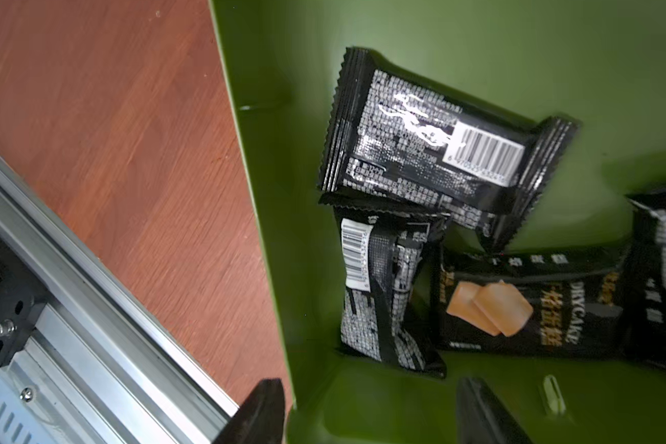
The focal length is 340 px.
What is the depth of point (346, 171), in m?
0.139
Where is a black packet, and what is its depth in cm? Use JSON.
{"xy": [397, 125], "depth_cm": 13.1}
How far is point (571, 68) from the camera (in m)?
0.123
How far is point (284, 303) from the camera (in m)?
0.131
